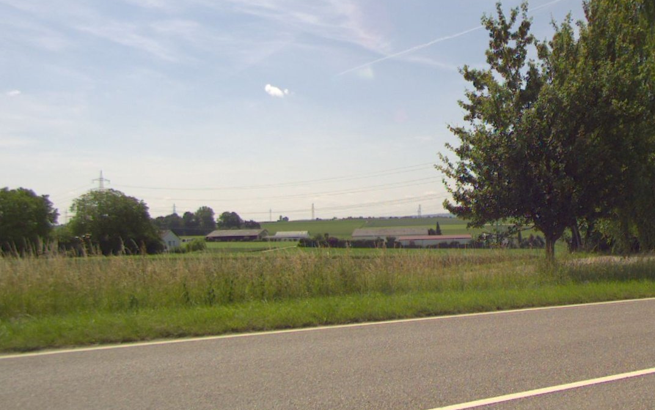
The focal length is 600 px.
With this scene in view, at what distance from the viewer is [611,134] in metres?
15.8

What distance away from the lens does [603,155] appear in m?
15.4

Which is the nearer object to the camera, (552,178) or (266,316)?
(266,316)

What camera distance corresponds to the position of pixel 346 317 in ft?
29.4

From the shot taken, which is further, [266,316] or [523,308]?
[523,308]

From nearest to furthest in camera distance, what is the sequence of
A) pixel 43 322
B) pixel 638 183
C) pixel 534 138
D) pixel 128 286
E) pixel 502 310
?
pixel 43 322
pixel 502 310
pixel 128 286
pixel 534 138
pixel 638 183

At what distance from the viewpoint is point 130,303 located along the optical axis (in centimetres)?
981

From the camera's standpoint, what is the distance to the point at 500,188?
15.7 meters

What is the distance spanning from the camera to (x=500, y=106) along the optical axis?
16.4 meters

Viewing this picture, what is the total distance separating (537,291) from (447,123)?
9.07m

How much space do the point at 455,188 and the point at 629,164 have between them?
17.8ft

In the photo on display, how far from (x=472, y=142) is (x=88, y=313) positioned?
1108 cm

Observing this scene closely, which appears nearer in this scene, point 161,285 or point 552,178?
point 161,285

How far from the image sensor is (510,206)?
1898cm

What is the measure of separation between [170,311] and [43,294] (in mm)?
2092

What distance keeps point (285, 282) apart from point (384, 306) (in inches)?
91.2

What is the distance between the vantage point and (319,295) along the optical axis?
9.82 m

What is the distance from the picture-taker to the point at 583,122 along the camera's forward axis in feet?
51.3

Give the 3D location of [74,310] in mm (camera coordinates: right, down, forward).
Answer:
(-3366, 1384, 8939)

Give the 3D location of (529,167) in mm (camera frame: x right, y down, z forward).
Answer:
(5530, -980, 15851)

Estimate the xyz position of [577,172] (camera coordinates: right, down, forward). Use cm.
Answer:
(669, -83, 1528)

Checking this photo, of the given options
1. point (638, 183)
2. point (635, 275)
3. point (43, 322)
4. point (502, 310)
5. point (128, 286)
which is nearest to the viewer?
point (43, 322)

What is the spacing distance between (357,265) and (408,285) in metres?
1.09
